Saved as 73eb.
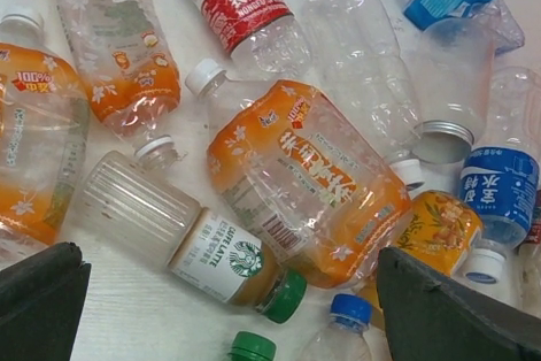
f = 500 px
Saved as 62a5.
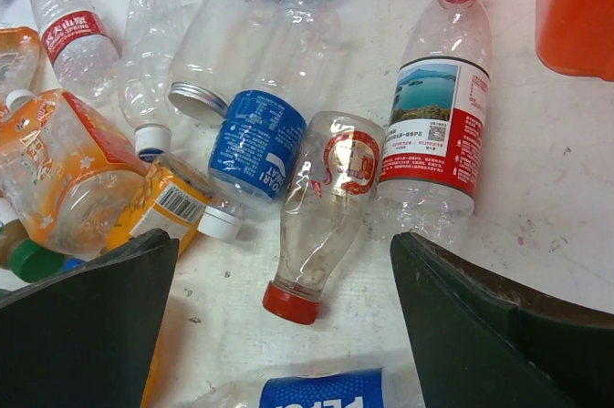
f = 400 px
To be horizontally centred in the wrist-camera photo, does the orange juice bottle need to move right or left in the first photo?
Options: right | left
right
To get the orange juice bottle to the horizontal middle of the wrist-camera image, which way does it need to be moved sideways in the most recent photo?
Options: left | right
right
